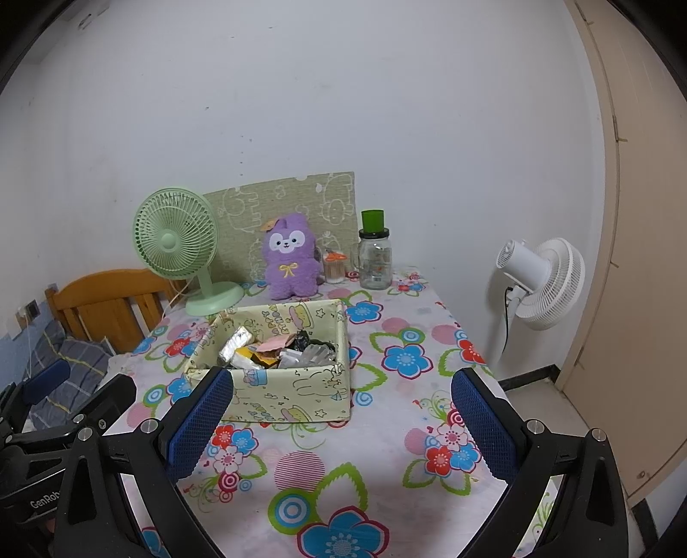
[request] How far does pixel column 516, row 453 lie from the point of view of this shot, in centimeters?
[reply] 5.5
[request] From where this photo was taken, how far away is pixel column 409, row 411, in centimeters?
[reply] 31.0
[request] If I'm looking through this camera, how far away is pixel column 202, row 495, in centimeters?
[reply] 20.5
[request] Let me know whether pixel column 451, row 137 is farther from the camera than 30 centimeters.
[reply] Yes.
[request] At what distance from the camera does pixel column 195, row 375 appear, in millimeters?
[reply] 262
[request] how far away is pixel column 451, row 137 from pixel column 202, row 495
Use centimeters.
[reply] 91.0
